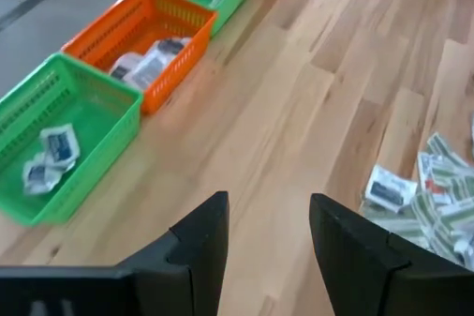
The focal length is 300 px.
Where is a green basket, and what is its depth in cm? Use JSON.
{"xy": [67, 94], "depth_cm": 34.2}
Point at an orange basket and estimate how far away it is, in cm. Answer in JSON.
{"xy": [150, 16], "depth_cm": 41.0}
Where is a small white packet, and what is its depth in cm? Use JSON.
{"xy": [59, 138], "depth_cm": 32.5}
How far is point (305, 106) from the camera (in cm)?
38.7
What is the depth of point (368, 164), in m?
0.356
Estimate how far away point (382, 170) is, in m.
0.351
